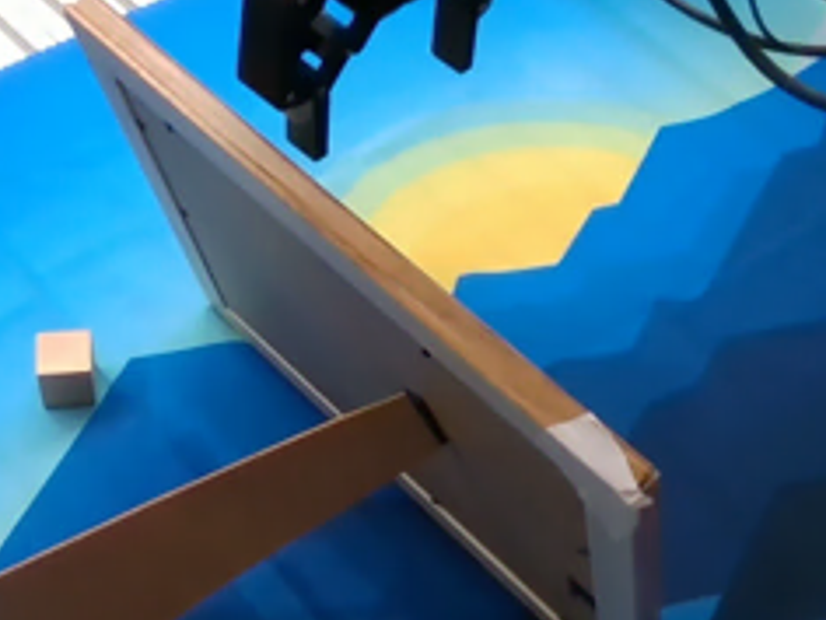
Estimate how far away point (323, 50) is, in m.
0.676
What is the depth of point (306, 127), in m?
0.707
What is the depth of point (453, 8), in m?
0.741
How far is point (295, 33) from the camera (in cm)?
65.2
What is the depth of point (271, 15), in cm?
65.3
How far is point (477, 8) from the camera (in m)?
0.731
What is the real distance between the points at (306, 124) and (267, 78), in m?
0.040
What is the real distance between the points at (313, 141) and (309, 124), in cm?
1.0
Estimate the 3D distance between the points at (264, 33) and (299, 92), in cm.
3.8
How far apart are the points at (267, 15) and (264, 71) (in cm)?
2.7
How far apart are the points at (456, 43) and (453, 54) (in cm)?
0.7
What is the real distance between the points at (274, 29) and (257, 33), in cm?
1.3
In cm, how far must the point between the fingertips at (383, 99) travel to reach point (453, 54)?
4.3
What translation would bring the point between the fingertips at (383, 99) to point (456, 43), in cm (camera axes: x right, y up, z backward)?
3.4, 2.7, -0.7
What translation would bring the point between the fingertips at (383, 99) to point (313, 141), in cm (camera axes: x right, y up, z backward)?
-3.2, -2.5, 3.0
